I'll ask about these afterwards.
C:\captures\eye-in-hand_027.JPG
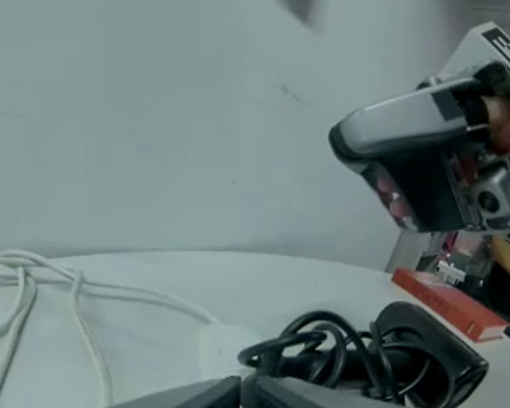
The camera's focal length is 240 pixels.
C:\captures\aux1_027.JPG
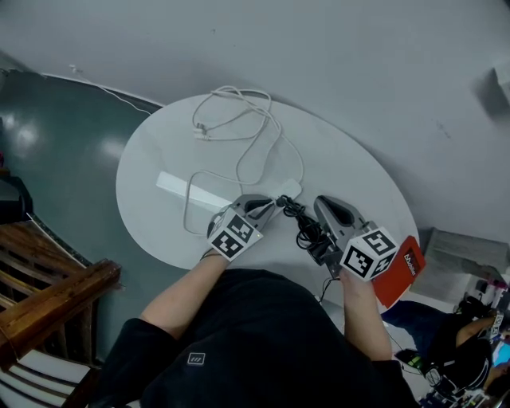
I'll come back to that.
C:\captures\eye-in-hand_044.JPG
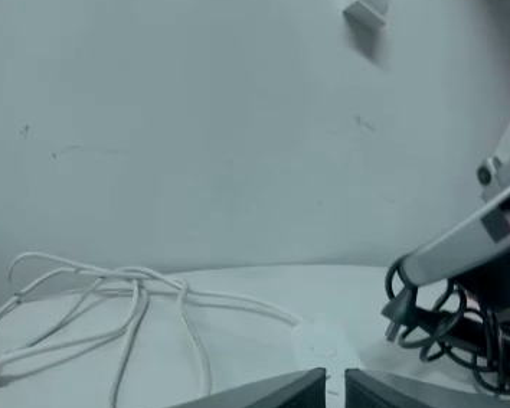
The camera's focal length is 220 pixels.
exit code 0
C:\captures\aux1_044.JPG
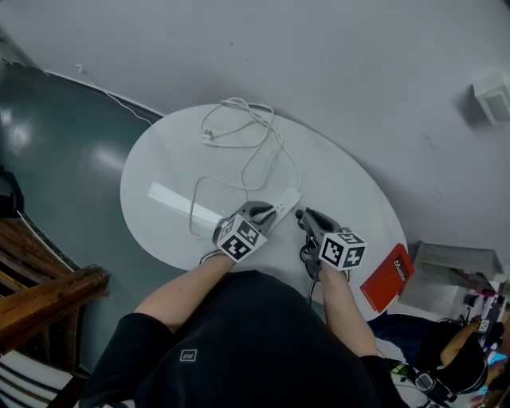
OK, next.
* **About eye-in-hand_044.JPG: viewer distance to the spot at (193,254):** 370 millimetres
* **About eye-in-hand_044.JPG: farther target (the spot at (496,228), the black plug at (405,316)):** The black plug at (405,316)
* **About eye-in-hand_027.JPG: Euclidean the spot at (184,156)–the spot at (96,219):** 158 millimetres
